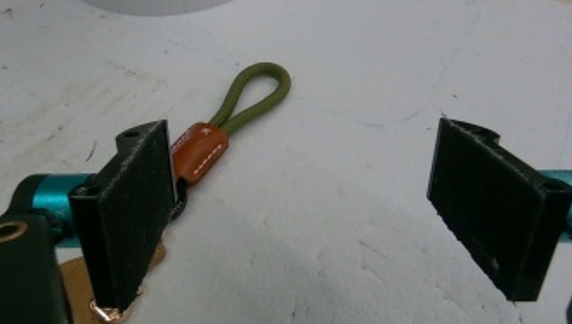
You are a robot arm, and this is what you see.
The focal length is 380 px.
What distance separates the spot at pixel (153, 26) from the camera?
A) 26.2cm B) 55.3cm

A

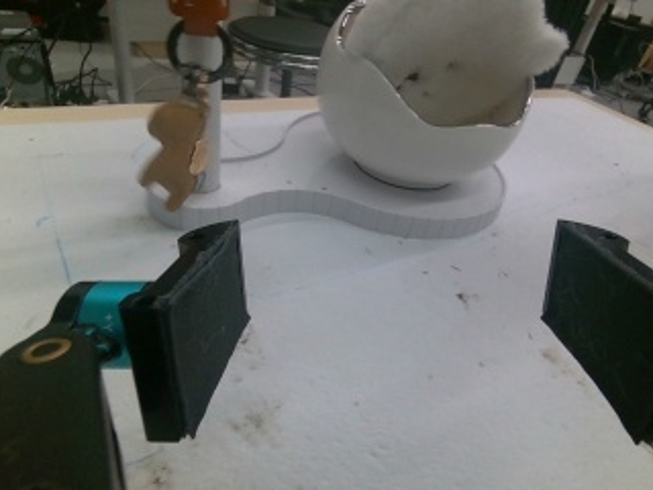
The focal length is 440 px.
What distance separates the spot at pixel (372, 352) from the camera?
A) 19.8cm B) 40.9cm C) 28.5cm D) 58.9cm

A

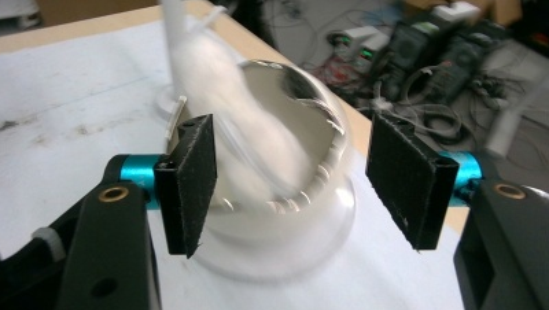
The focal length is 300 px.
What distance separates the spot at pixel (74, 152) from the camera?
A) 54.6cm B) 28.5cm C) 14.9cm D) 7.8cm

B

